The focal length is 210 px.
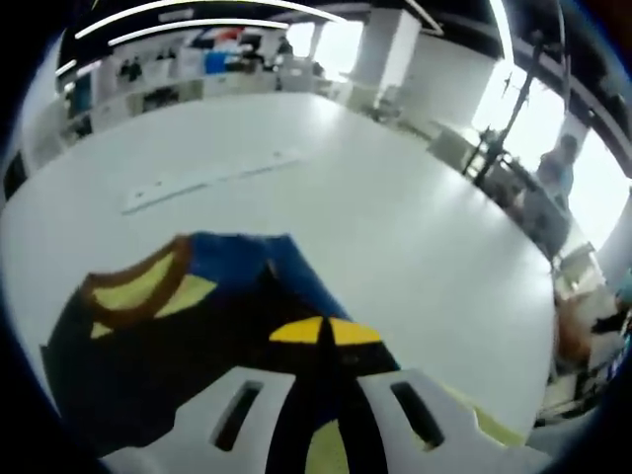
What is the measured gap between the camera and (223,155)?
0.993 feet

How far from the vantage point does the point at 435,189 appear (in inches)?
15.03

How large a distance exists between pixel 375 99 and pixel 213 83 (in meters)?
2.786

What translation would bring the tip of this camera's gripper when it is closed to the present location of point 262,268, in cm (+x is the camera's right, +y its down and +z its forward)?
(-5.1, -1.9, 5.2)

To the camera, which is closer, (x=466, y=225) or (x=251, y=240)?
(x=251, y=240)

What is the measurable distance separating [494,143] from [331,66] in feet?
14.749

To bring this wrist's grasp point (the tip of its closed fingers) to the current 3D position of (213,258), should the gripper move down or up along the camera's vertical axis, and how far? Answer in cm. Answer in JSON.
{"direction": "up", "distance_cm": 2.7}

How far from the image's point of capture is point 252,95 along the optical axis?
66.1 cm

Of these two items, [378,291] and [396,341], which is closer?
[396,341]

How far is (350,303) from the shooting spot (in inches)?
6.96

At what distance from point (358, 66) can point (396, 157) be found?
4.155 m

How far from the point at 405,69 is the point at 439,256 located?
4449 mm

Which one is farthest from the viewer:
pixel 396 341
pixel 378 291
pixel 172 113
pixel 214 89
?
pixel 214 89

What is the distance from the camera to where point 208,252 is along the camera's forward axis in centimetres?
17.3

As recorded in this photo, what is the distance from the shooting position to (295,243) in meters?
0.212

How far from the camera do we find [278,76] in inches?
70.41

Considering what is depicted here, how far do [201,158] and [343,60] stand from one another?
15.338ft

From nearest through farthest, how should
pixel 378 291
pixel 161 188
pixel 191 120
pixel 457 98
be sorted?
pixel 378 291
pixel 161 188
pixel 191 120
pixel 457 98

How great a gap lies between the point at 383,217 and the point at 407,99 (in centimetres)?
455.7

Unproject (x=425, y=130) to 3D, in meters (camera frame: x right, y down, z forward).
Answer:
(2.074, -2.069, 3.597)

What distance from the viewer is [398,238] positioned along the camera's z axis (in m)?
0.251

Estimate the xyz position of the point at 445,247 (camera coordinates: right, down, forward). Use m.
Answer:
(0.171, 0.022, 0.260)

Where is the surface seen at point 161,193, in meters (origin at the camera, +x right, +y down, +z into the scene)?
(-0.216, -0.052, 0.215)

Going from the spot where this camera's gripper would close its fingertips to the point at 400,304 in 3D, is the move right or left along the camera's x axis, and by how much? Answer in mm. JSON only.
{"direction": "right", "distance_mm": 76}

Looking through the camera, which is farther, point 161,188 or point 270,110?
point 270,110

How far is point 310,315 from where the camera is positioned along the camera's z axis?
15.2 centimetres

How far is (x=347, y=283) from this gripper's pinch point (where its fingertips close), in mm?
71
